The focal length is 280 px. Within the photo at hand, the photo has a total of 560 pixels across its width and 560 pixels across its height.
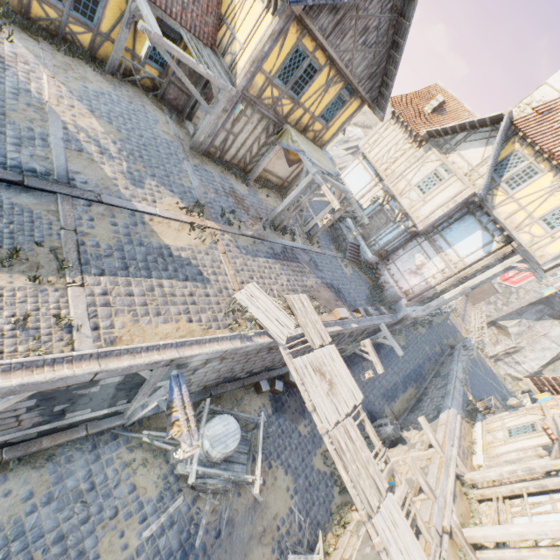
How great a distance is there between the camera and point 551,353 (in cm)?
3788

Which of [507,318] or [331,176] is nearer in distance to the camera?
[331,176]

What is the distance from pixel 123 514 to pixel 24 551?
1.75m

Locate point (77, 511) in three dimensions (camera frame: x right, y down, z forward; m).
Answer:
(-4.39, 5.02, 6.07)

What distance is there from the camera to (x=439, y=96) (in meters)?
17.5

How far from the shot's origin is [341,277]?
48.4 ft

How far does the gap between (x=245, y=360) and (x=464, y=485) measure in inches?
396

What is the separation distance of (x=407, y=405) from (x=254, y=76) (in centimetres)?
1926

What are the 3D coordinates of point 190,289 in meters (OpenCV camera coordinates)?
(-2.36, 0.24, 7.36)

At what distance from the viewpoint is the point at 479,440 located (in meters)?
13.9

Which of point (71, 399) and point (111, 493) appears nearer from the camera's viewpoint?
point (71, 399)

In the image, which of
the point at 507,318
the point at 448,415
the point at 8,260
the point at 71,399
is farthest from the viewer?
the point at 507,318

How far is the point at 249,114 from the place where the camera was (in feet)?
37.2

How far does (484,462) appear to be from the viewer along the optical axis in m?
12.6

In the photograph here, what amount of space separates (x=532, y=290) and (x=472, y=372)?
28.2 metres

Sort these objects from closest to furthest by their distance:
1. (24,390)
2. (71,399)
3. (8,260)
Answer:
1. (24,390)
2. (8,260)
3. (71,399)

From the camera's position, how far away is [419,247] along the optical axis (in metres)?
16.7

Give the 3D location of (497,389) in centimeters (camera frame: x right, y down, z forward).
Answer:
(1858, 938, 2392)

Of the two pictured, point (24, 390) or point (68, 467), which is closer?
point (24, 390)

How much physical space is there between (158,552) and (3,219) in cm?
801

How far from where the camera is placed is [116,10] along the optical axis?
9547 millimetres

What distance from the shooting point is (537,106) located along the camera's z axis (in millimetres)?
13453

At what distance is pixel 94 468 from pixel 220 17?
15.8 m
